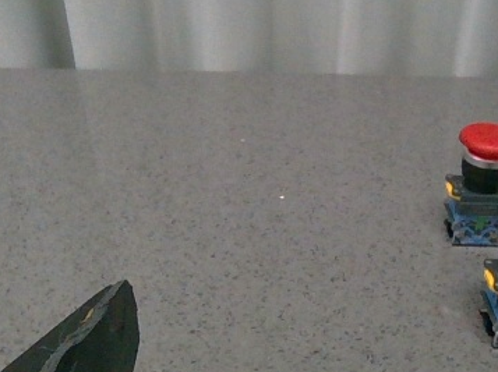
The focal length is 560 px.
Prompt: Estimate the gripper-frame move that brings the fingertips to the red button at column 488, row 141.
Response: Shift 10.5 centimetres to the right, 8.2 centimetres down and 22.3 centimetres forward.

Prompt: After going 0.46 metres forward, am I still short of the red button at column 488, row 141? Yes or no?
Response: No

